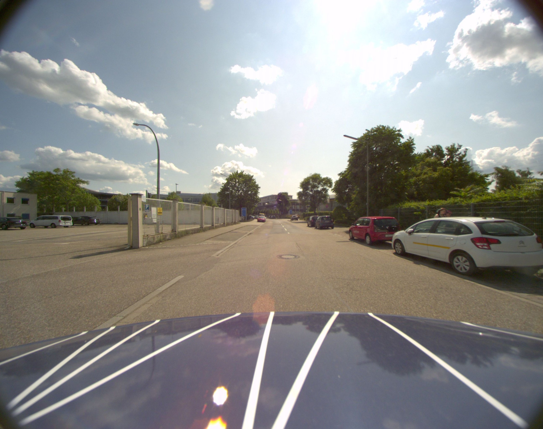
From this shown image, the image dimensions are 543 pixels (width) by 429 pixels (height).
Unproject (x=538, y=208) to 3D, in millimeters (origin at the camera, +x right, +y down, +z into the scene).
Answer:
(9112, -285, 6533)

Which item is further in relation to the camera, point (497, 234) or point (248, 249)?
point (248, 249)

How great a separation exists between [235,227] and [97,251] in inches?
619

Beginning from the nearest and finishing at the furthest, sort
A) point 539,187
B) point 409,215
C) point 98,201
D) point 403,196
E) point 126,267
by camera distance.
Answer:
1. point 126,267
2. point 539,187
3. point 409,215
4. point 403,196
5. point 98,201

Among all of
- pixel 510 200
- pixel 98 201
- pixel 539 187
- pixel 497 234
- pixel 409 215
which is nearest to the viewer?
pixel 497 234

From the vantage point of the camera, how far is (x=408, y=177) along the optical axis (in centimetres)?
2276

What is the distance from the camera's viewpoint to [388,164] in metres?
19.3

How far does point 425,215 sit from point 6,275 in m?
18.2

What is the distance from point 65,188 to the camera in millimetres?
40895

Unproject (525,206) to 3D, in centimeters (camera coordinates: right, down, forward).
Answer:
(909, -36, 684)

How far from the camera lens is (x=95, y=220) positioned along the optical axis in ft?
113

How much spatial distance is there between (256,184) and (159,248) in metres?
40.3

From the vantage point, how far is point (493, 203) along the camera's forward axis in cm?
807

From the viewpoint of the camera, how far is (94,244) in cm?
1080

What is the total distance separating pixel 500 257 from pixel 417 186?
2364cm

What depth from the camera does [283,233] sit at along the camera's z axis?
17635 millimetres

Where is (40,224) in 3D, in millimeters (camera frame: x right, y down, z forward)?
(-35024, 1114, 28773)

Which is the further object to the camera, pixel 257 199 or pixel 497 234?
pixel 257 199

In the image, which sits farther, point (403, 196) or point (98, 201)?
point (98, 201)

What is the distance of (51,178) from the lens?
126ft

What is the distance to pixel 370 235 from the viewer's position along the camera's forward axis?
31.4 feet

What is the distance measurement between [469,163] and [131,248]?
31050 millimetres

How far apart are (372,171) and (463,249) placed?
16961 mm
